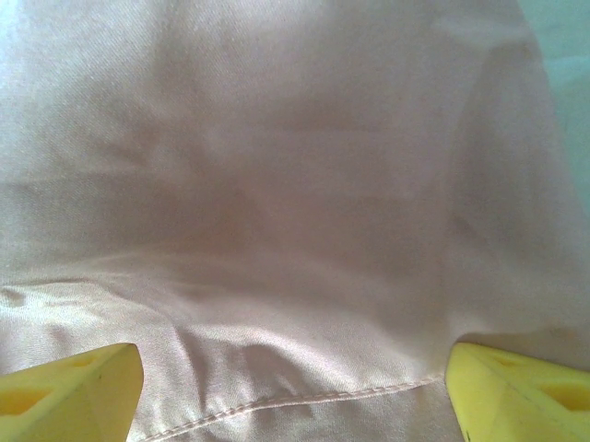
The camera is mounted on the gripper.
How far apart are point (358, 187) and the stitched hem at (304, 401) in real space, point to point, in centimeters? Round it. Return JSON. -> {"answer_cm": 6}
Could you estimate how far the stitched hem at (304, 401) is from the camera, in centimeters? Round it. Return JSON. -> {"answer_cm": 11}
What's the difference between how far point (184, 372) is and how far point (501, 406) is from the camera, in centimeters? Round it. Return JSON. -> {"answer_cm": 4}
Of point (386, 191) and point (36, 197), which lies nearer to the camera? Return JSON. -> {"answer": "point (386, 191)"}
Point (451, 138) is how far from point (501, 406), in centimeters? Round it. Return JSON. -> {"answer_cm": 6}
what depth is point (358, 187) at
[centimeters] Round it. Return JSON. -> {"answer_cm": 9}
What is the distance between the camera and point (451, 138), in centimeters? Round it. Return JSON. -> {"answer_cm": 8}
